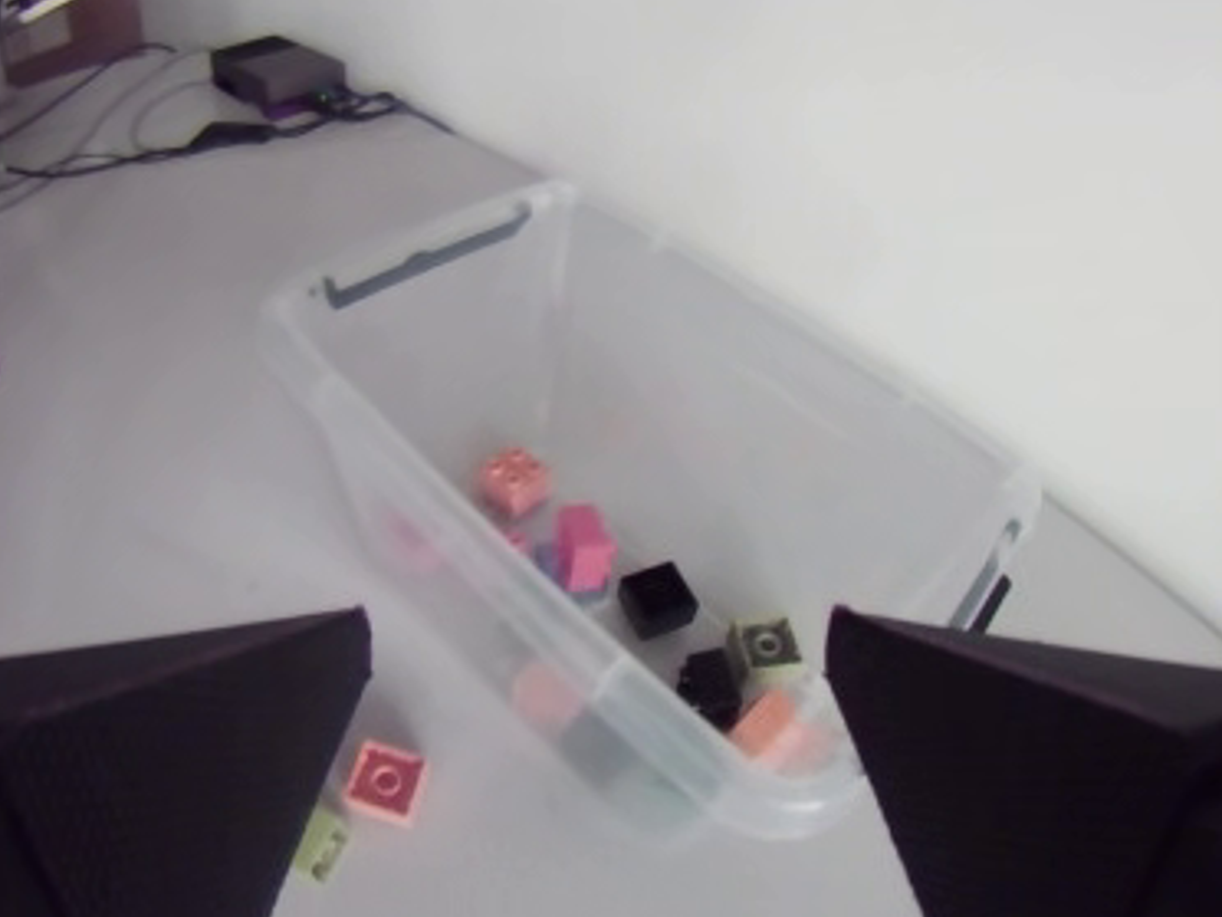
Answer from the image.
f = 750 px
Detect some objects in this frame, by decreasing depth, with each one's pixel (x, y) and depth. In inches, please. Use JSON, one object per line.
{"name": "pink toy block", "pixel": [514, 481], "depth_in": 16.9}
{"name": "black toy block", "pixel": [655, 599], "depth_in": 15.2}
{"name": "clear plastic bin", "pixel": [714, 428], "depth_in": 14.6}
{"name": "pink toy block", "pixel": [586, 547], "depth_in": 14.5}
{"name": "black toy block", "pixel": [707, 681], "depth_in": 13.6}
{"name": "red toy block", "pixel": [385, 783], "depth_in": 12.0}

